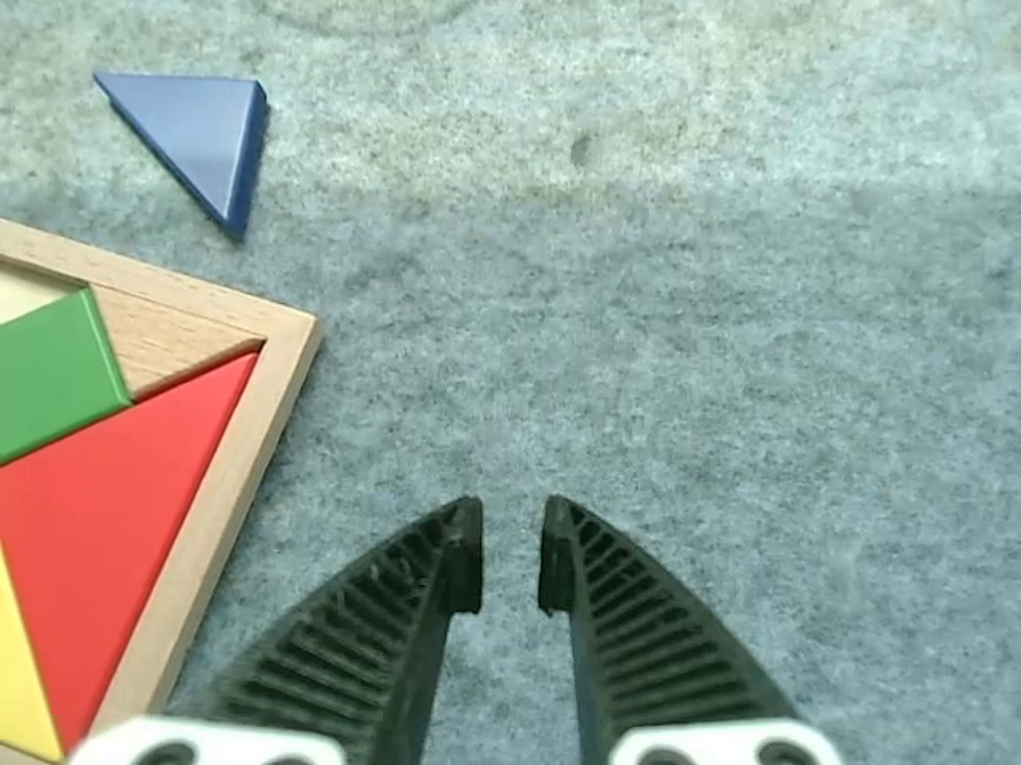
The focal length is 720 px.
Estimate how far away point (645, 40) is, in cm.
21.7
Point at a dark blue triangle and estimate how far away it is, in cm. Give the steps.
Location: (200, 123)
Opposite edges: (161, 162), (251, 80)
Size in pixels = √((251 − 161)² + (162 − 80)²) = 122 px
True size ≈ 3.3 cm
Distance from the camera = focal length × true size ÷ size in pixels = 720 × 3.3 ÷ 122 = 19.5 cm
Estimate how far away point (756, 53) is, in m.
0.216
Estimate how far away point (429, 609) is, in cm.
9.7
